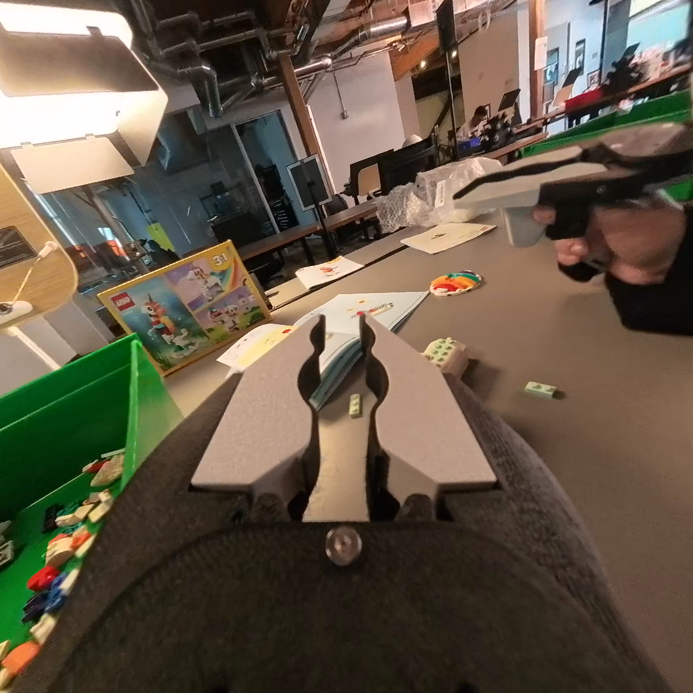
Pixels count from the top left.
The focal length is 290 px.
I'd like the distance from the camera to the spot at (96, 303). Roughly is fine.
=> 4.70 meters
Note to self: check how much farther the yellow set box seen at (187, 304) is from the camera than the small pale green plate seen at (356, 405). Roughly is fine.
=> 0.19 meters
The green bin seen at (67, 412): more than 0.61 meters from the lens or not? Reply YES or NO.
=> NO
